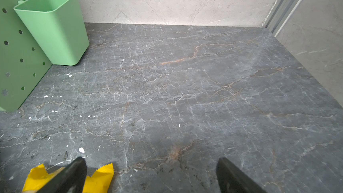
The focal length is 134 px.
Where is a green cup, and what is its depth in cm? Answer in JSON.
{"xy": [54, 26], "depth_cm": 21.0}
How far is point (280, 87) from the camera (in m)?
0.241
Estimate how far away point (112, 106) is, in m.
0.215
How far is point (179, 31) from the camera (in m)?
0.367
